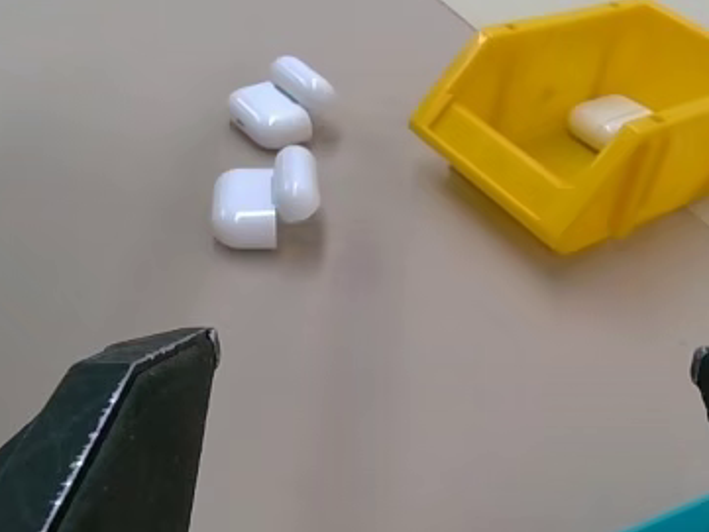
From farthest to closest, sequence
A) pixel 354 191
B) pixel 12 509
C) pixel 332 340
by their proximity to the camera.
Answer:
1. pixel 354 191
2. pixel 332 340
3. pixel 12 509

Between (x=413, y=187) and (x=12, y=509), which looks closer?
(x=12, y=509)

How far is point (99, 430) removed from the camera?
2.60 inches

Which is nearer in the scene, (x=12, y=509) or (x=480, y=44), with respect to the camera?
(x=12, y=509)

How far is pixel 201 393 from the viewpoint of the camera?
0.095m

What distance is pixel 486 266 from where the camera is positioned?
0.377 metres

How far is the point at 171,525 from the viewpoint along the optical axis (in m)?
0.080

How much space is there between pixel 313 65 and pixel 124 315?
255 mm

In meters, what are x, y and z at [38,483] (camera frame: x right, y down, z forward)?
(-0.025, 0.017, 0.061)

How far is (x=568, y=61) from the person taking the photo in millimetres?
453

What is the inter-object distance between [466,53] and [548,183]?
3.65 inches

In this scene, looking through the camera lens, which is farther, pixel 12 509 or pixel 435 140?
pixel 435 140

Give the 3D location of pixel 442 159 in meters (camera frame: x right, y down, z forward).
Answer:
(0.051, -0.061, 0.450)

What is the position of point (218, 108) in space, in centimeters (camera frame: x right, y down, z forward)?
(-8.0, -9.4, 47.7)

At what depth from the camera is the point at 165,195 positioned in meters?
0.408

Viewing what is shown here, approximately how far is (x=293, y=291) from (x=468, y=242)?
9.4 cm

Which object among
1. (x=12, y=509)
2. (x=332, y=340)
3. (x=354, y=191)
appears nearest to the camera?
(x=12, y=509)

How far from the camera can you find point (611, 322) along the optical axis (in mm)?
350

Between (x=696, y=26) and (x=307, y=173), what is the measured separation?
9.55 inches

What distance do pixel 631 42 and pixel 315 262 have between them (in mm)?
246

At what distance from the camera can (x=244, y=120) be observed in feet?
1.449

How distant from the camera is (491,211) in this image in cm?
41.2

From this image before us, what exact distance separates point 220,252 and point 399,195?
0.338ft
